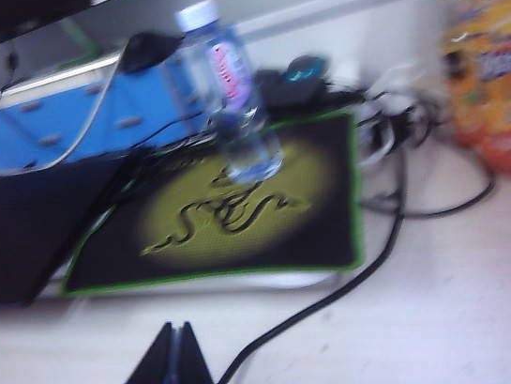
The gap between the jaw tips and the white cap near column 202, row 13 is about 33.0 cm.
